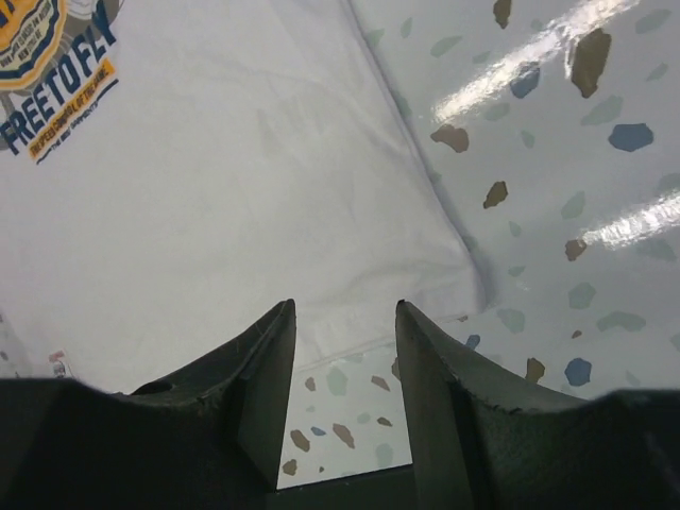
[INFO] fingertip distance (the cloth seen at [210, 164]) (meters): 0.178
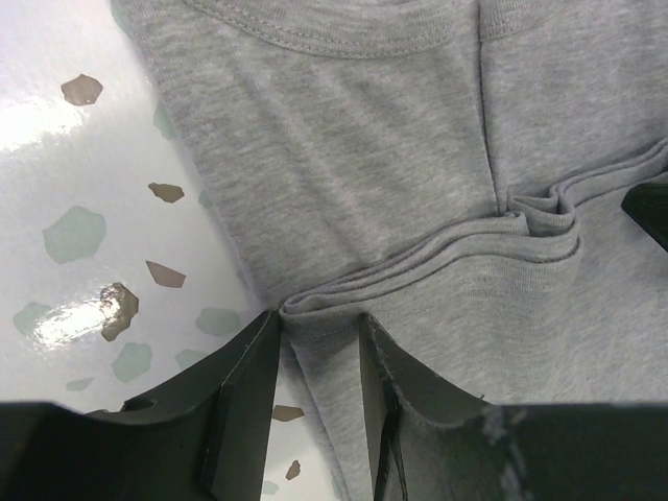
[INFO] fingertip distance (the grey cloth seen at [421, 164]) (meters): 0.070
